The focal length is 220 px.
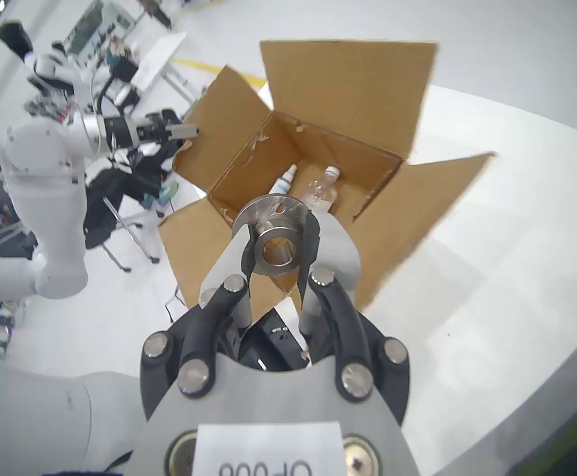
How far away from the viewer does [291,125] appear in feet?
1.414

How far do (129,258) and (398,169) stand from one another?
250.8cm

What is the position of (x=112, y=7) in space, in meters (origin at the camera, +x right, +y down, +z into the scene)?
(-4.147, -5.361, 4.628)

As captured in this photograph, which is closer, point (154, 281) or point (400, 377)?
point (400, 377)

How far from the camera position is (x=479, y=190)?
34.2cm

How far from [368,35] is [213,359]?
2.049 metres

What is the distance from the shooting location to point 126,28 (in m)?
5.026

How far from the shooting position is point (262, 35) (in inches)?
87.56

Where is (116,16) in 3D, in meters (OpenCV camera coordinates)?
(-4.133, -5.231, 4.764)

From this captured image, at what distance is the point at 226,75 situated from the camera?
0.396 m

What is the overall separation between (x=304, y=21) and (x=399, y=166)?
245.9 centimetres

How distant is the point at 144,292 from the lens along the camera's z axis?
5.917 feet

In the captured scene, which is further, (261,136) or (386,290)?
(261,136)

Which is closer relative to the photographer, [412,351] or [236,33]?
[412,351]

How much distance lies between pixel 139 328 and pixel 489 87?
272.7 centimetres

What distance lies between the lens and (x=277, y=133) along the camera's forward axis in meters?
0.484

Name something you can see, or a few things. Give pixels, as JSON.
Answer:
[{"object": "flanged metal ring", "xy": [266, 209]}]

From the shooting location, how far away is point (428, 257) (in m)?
0.353
